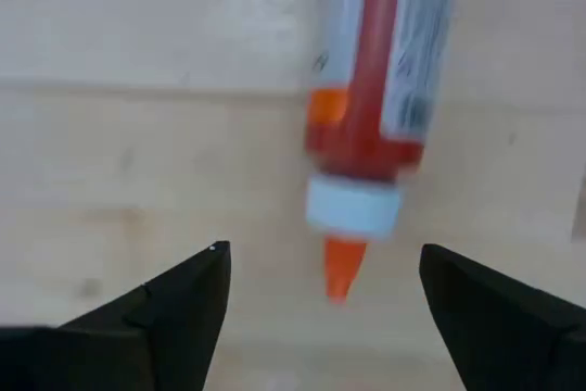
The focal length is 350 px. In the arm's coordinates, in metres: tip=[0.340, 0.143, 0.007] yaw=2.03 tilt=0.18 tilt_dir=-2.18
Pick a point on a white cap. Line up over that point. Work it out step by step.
White cap: pixel (353, 206)
Where the gripper would land: (328, 257)
Offset right in the image ≈ 0.006 m
Offset up in the image ≈ 0.021 m
Image right, in the arm's axes = (cos(yaw), sin(yaw)) = (cos(2.03), sin(2.03)) = (-0.443, 0.896)
Image up, in the arm's axes = (-sin(yaw), cos(yaw)) = (-0.896, -0.443)
Move = offset right · image right + offset up · image up = 0.006 · (-0.443, 0.896) + 0.021 · (-0.896, -0.443) = (-0.021, -0.004) m
New position = tip + move = (0.340, 0.143) + (-0.021, -0.004) = (0.319, 0.139) m
Distance to move = √((-0.021)² + (-0.004)²) = 0.021 m
Lined up before the move (within 0.02 m)? 0.021 ≥ 0.02, so no
